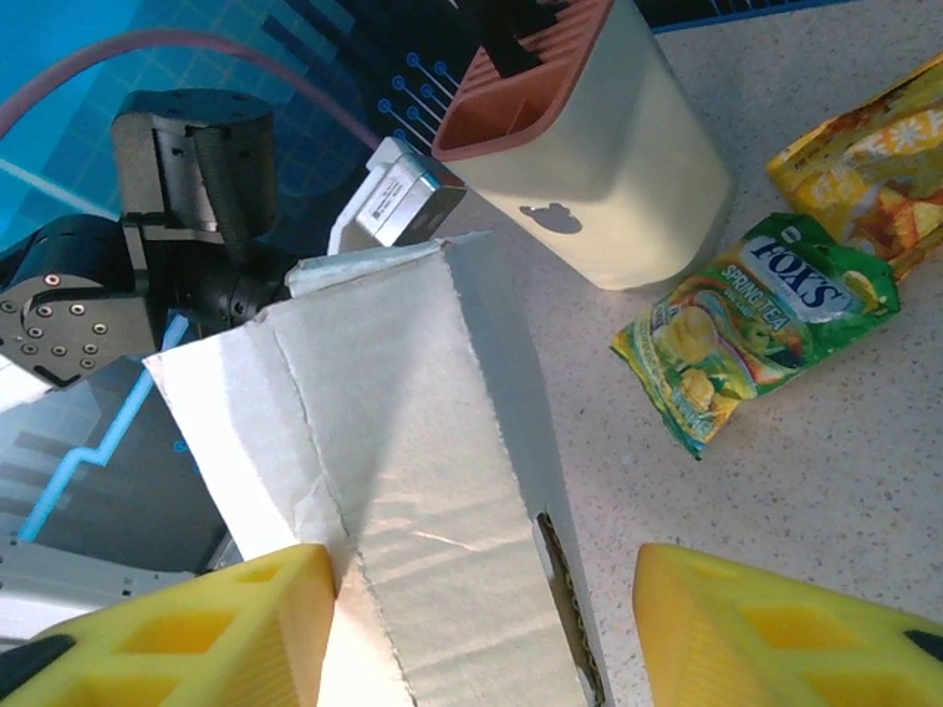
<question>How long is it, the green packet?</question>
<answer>It's 0.159m long.</answer>
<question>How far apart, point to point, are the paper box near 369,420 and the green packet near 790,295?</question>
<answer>About 0.354m.</answer>
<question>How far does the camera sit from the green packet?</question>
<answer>0.365m, roughly.</answer>
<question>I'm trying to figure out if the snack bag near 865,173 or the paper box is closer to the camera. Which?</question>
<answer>Closer: the paper box</answer>
